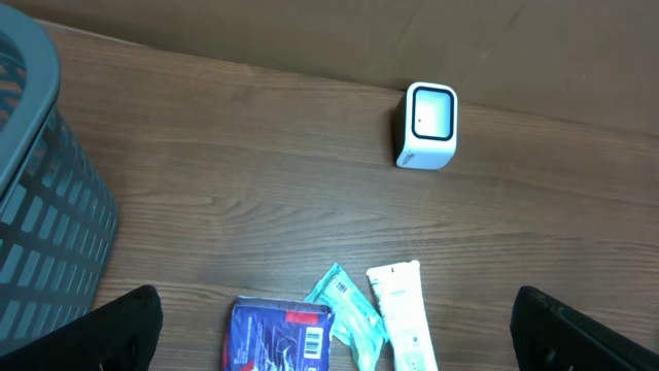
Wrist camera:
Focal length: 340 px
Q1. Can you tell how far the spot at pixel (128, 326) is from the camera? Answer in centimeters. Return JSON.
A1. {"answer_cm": 8.0}

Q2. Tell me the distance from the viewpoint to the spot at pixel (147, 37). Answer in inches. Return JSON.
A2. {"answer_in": 22.2}

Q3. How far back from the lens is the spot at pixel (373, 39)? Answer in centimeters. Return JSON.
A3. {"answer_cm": 54.2}

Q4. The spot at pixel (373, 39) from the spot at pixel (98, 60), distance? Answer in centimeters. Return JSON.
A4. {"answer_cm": 44.7}

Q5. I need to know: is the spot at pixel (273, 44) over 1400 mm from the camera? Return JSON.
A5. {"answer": false}

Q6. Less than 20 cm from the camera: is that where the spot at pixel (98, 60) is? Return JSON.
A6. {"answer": false}

